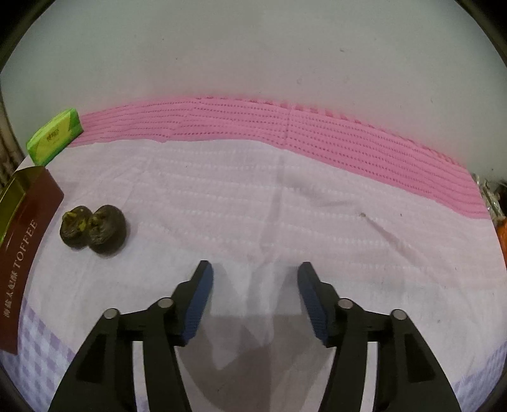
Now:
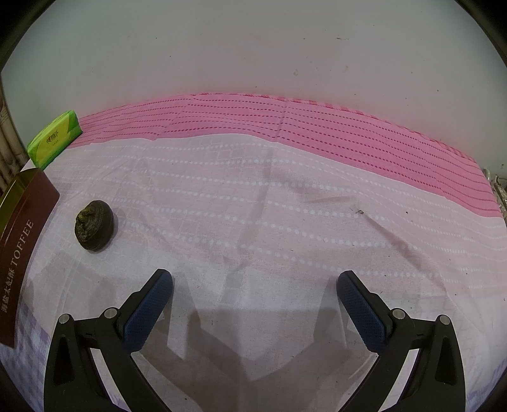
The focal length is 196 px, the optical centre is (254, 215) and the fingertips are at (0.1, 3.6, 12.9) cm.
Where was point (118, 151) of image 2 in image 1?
[127, 151]
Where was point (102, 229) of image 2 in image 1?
[118, 231]
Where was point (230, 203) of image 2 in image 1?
[248, 206]
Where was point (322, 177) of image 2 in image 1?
[328, 182]
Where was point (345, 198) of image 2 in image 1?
[349, 202]
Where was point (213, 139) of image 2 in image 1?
[224, 144]
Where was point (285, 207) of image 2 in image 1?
[298, 209]
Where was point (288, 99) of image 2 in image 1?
[291, 107]
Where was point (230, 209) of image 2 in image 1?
[249, 210]
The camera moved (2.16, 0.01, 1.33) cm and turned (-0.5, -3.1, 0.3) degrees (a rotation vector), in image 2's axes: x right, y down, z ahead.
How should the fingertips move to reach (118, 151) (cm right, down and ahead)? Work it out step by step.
In image 1: (127, 151)
Lens distortion: too large to triangulate
Depth by eye ≈ 19.9 cm
Right of the camera ≈ -17.6 cm
Down from the camera ≈ -8.3 cm
Offset = (right, down, depth) - fingertips = (-17.6, -8.3, 19.9) - (0.1, 3.6, 12.9) = (-17.7, -11.9, 7.0) cm
Would the fingertips close on that exact spot? no
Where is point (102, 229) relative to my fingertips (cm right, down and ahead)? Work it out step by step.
In image 1: (118, 231)
Lens distortion: too large to triangulate
Depth by eye ≈ 11.7 cm
Right of the camera ≈ -11.7 cm
Down from the camera ≈ 1.1 cm
Offset = (right, down, depth) - fingertips = (-11.7, 1.1, 11.7) - (0.1, 3.6, 12.9) = (-11.8, -2.5, -1.2) cm
Would the fingertips close on that exact spot? no
